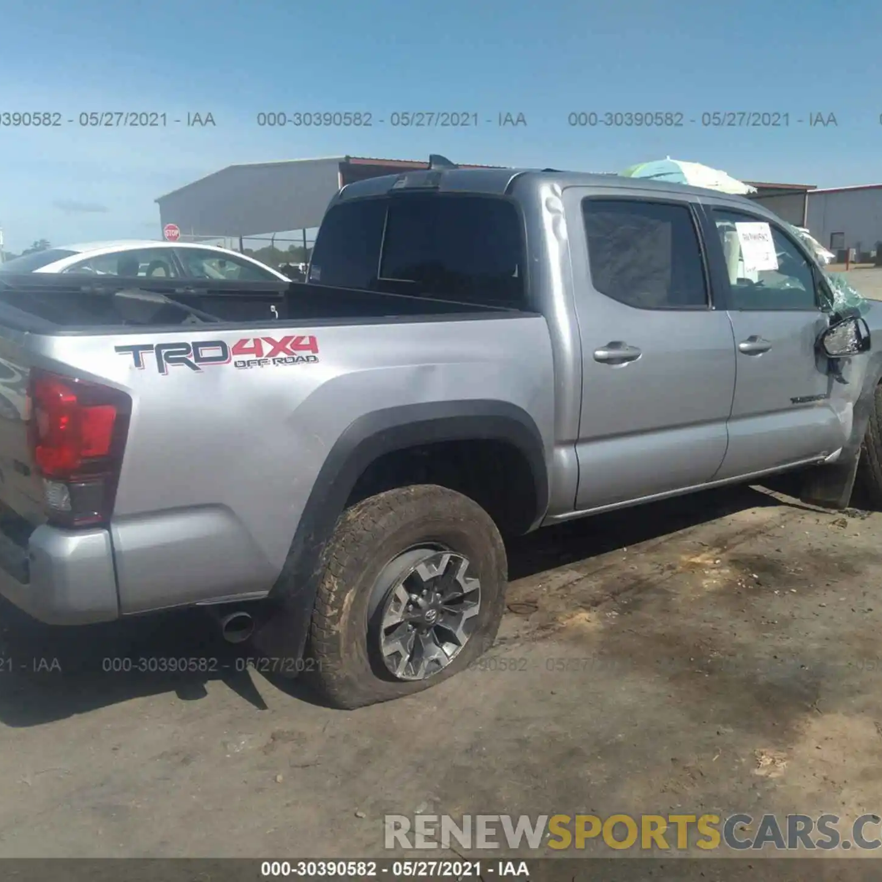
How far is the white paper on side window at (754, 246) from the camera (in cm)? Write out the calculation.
Opposite edges: (752, 221), (762, 271)
Real size ≈ 25.6 cm
Size in pixels = √((762 - 752)² + (271 - 221)²) = 51 px
Focal length ≈ 870 px
Depth = focal length × real size / size in pixels = 870 × 25.6 / 51 = 436.7 cm
